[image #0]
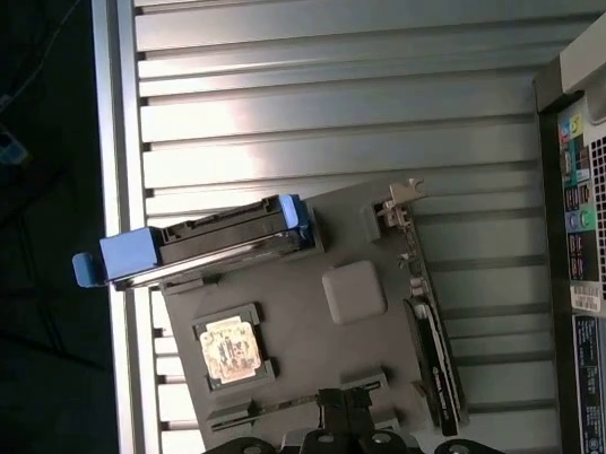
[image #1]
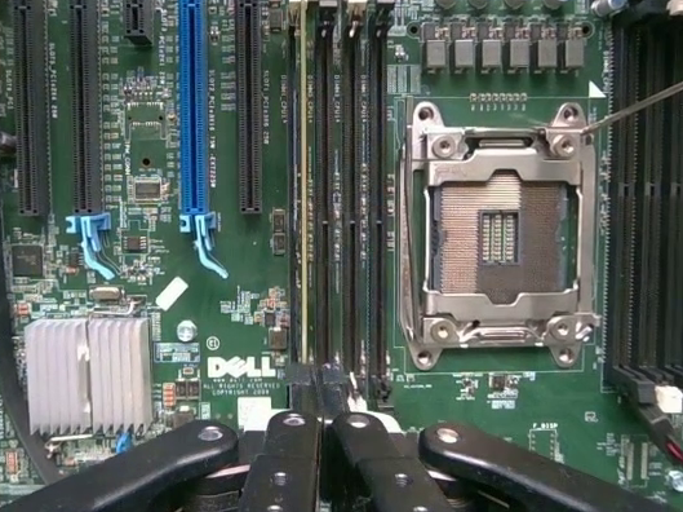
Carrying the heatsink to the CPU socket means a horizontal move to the right in the frame.
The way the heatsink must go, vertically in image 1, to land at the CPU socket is up.
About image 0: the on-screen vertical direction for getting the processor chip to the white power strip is up
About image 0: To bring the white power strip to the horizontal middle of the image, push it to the right.
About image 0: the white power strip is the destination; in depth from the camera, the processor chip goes farther
